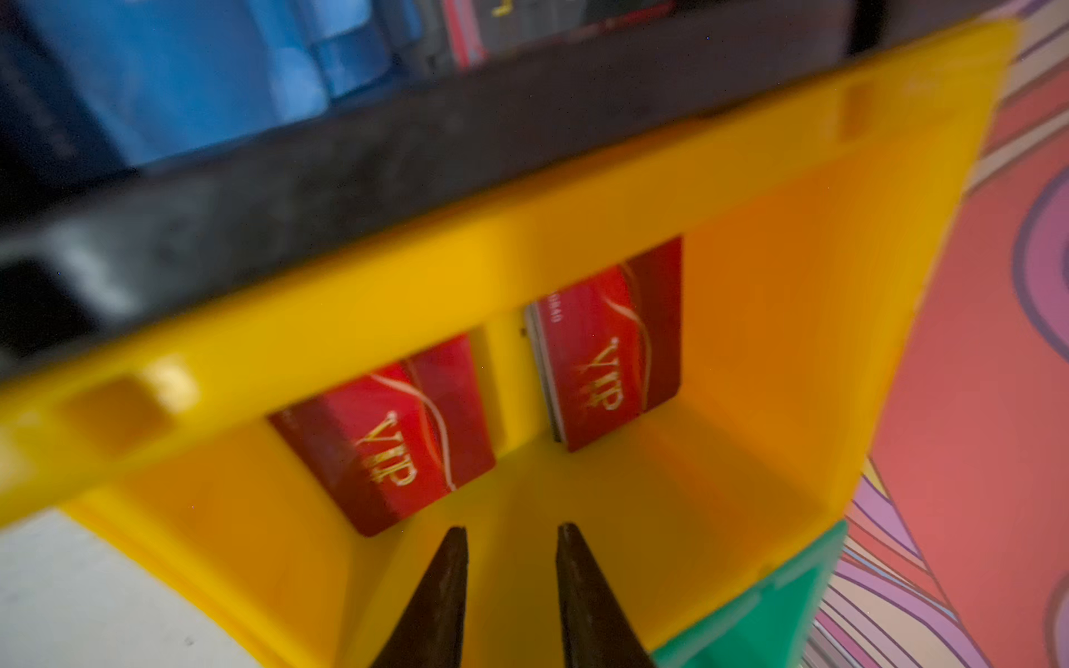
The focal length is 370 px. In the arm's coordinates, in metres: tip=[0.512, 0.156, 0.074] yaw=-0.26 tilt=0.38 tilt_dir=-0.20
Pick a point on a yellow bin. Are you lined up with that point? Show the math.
Yellow bin: pixel (753, 346)
Where the gripper would land: (461, 429)
Error right in the picture ~ 0.083 m
Error up in the picture ~ 0.034 m
Picture right, in the arm's axes = (cos(yaw), sin(yaw)) = (cos(-0.26), sin(-0.26)) = (0.966, -0.257)
Picture up, in the arm's axes = (-sin(yaw), cos(yaw)) = (0.257, 0.966)
Move = error right * picture right + error up * picture up = 0.083 * (0.966, -0.257) + 0.034 * (0.257, 0.966) = (0.089, 0.012) m
Target = tip + move = (0.512, 0.156) + (0.089, 0.012) = (0.601, 0.168) m
Length of the move = sqrt(0.089**2 + 0.012**2) = 0.090 m
Lined up (within 0.02 m)? 0.090 >= 0.02, so no
